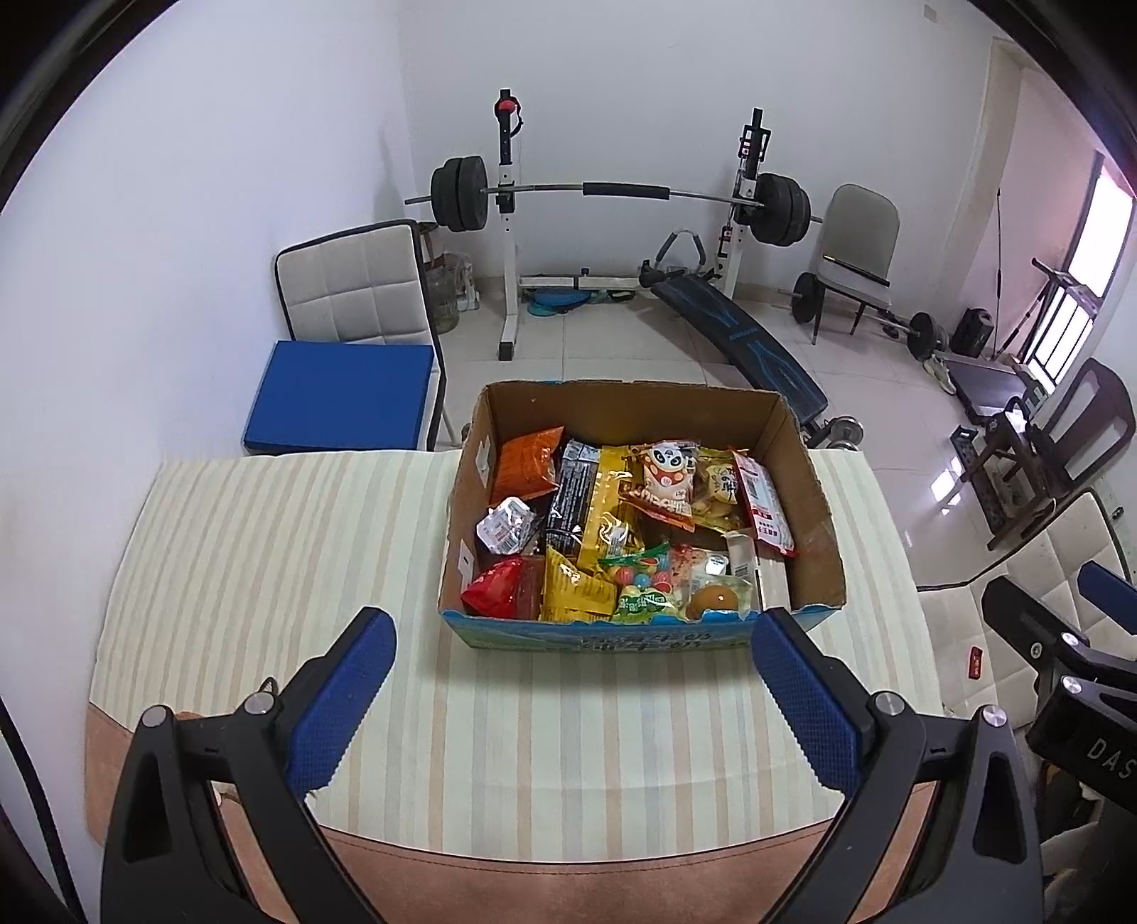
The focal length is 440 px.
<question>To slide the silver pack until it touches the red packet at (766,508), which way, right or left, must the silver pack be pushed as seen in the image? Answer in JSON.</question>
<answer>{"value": "right"}</answer>
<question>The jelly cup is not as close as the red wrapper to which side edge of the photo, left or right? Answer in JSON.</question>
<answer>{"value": "left"}</answer>
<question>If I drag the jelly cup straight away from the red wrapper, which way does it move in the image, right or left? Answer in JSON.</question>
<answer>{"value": "right"}</answer>
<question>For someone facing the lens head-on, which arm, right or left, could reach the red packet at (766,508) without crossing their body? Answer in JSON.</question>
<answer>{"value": "left"}</answer>
